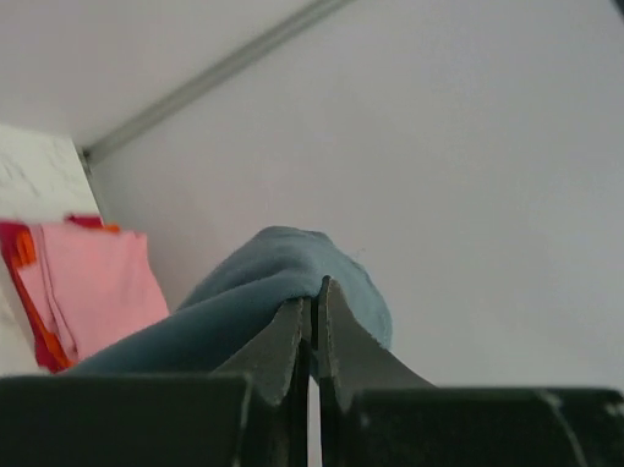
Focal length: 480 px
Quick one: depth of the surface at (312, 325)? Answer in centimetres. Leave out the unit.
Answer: 11.1
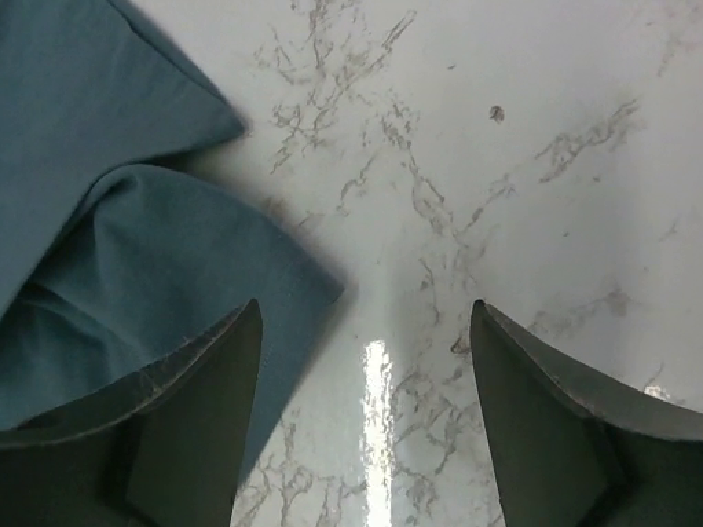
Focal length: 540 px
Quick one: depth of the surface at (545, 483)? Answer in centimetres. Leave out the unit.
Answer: 8.8
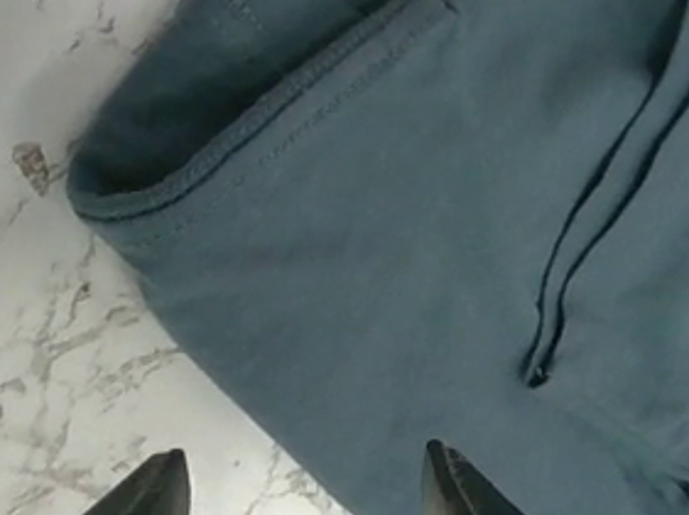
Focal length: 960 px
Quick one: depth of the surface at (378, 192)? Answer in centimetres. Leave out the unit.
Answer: 22.8
